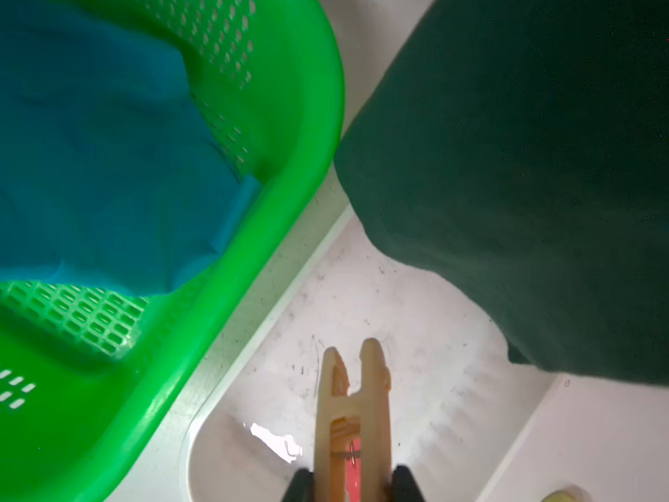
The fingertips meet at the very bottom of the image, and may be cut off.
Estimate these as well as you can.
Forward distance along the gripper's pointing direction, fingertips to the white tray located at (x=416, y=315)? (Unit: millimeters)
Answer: Close to 171 millimeters.
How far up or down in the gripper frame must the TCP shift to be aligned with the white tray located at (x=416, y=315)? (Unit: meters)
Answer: Move 0.057 meters down.
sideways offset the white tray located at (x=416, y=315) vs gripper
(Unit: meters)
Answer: Roughly 0.043 meters right.
